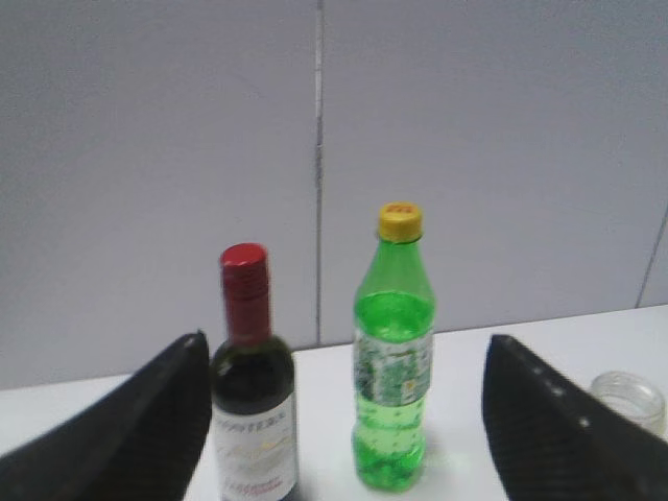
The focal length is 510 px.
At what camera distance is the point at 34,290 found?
0.505 metres

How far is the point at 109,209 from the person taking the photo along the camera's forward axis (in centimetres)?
47.9

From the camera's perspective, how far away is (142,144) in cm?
45.6

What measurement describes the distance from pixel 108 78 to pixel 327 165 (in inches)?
7.95

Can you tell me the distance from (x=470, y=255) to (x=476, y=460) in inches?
8.33

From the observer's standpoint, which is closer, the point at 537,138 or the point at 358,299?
the point at 358,299

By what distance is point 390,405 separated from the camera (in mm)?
379

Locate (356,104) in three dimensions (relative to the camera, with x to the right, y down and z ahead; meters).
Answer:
(0.018, -0.121, 0.474)

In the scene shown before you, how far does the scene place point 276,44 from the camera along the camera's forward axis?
435 mm

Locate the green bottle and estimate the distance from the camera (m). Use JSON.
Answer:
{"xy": [394, 356], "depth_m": 0.358}

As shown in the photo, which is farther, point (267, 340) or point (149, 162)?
point (149, 162)

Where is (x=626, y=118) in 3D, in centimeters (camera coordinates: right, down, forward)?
(29.2, -11.8, 52.1)

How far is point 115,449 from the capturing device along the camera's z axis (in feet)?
0.244

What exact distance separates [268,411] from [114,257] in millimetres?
265

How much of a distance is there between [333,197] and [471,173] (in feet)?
0.470

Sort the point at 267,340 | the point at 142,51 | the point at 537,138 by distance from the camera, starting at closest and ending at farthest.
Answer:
the point at 267,340 → the point at 142,51 → the point at 537,138

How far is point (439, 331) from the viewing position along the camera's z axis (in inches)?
24.27

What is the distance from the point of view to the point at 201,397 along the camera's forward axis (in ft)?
0.370

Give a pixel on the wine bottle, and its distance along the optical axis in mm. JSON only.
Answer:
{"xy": [253, 387], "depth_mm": 314}
